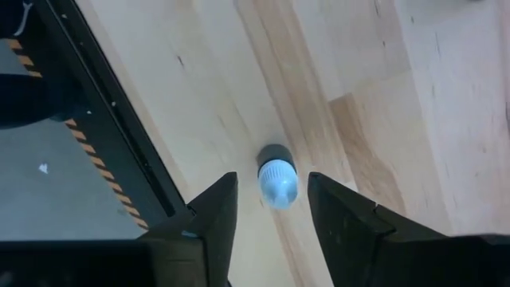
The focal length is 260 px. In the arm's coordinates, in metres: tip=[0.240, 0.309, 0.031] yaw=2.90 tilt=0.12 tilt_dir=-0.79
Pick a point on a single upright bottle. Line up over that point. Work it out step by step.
Single upright bottle: pixel (278, 183)
Where the gripper would land: (279, 187)
Error right in the picture ≈ 0.000 m
Error up in the picture ≈ 0.004 m
Picture right, in the arm's axes = (cos(yaw), sin(yaw)) = (cos(2.90), sin(2.90)) = (-0.971, 0.239)
Picture up, in the arm's axes = (-sin(yaw), cos(yaw)) = (-0.239, -0.971)
Move = error right * picture right + error up * picture up = 0.000 * (-0.971, 0.239) + 0.004 * (-0.239, -0.971) = (-0.001, -0.004) m
New position = tip + move = (0.240, 0.309) + (-0.001, -0.004) = (0.239, 0.305) m
Distance to move = sqrt((-0.001)^2 + (-0.004)^2) = 0.004 m
Lined up before moving (within 0.02 m)? 0.004 < 0.02, so yes
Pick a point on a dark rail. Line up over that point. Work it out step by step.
Dark rail: pixel (120, 119)
Where the gripper would land: (279, 187)
Error right in the picture ≈ -0.086 m
Error up in the picture ≈ 0.020 m
Picture right, in the arm's axes = (cos(yaw), sin(yaw)) = (cos(2.90), sin(2.90)) = (-0.971, 0.239)
Picture up, in the arm's axes = (-sin(yaw), cos(yaw)) = (-0.239, -0.971)
Move = error right * picture right + error up * picture up = -0.086 * (-0.971, 0.239) + 0.020 * (-0.239, -0.971) = (0.079, -0.040) m
New position = tip + move = (0.240, 0.309) + (0.079, -0.040) = (0.319, 0.269) m
Distance to move = sqrt(0.079^2 + (-0.040)^2) = 0.089 m
Lined up before moving (within 0.02 m)? 0.089 >= 0.02, so no
